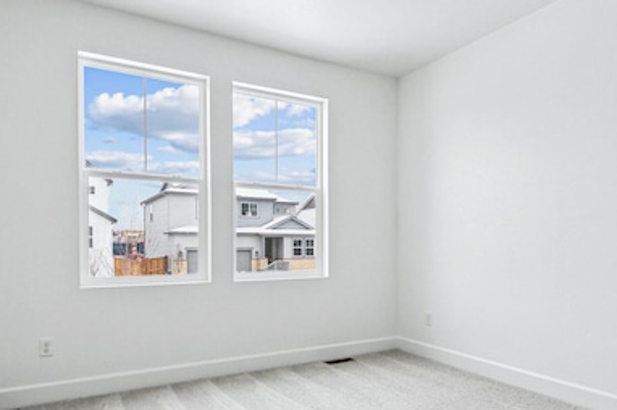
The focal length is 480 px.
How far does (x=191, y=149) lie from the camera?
4072mm

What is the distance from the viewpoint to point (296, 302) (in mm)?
4319

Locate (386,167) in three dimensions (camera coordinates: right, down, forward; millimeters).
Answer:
(801, -372, 4850)

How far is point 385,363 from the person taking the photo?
13.6 feet

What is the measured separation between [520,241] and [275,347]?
2225 mm

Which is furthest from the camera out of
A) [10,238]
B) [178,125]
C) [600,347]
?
[178,125]

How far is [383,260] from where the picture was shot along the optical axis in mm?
4761

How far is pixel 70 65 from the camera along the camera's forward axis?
12.0ft

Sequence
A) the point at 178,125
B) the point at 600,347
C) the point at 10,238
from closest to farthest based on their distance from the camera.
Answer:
the point at 600,347, the point at 10,238, the point at 178,125

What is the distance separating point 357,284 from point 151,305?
1.85m

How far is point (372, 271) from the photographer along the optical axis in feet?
15.4

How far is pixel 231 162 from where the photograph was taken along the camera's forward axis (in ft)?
13.5

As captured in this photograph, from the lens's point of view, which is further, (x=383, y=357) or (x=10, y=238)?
(x=383, y=357)

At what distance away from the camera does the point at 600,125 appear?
2.95m

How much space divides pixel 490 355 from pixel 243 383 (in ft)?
6.38

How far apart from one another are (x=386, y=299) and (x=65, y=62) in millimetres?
3285

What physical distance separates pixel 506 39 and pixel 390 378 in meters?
2.81

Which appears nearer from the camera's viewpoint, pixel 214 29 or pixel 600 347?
pixel 600 347

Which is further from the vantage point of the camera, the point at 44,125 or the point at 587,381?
the point at 44,125

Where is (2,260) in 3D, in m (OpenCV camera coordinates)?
(-1.94, 0.37, 3.38)

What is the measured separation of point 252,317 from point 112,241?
122cm

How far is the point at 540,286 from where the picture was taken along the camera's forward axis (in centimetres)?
328

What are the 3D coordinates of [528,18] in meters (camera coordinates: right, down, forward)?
(1.63, -1.37, 3.51)
